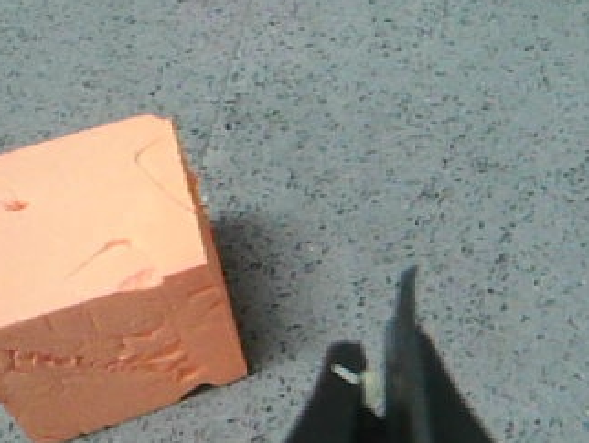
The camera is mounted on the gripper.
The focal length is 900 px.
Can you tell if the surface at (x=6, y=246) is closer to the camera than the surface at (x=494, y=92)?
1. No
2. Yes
2
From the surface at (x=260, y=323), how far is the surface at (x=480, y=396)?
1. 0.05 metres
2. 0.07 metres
2
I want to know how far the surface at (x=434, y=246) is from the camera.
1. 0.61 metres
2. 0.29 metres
2
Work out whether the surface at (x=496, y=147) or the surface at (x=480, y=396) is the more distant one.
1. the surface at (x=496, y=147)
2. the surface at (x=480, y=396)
1
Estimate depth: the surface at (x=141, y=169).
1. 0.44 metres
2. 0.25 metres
2
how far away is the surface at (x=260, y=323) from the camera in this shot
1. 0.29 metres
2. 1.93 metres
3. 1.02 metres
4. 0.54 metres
1
